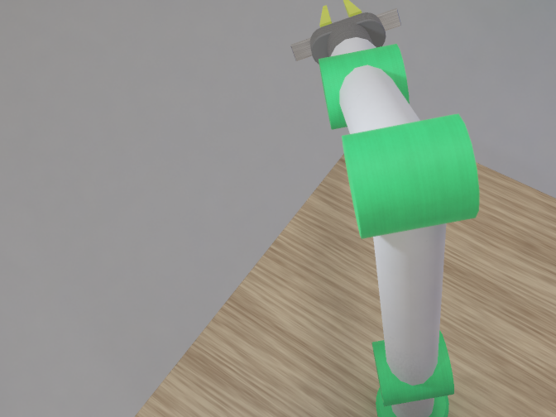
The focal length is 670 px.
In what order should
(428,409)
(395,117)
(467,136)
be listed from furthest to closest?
1. (428,409)
2. (395,117)
3. (467,136)

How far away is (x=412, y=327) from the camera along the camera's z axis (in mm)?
559

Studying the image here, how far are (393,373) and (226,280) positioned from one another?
41.19 inches

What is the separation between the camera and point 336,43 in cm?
69.3

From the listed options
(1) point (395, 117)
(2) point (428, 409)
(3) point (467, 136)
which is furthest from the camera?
(2) point (428, 409)

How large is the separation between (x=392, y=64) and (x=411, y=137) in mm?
214

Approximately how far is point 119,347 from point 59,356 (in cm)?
15.2

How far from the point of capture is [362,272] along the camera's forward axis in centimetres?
96.1

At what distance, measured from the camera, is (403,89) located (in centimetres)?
59.9

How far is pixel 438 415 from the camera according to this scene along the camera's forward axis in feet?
2.64

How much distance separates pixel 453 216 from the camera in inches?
16.17

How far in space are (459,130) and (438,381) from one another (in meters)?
0.36

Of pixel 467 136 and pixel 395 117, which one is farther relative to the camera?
pixel 395 117

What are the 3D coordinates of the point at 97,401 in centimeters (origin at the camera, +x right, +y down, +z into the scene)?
(-42.1, 45.0, 158.4)

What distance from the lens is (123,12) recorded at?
7.574 ft

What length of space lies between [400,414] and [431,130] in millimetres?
486

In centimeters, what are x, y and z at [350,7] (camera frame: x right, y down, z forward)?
(8.7, -24.1, 79.9)

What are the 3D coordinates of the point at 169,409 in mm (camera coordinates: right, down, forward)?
(-145, 268, 904)

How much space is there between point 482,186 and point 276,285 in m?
0.34

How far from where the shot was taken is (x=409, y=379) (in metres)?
0.67

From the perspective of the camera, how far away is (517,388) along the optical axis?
2.751 ft
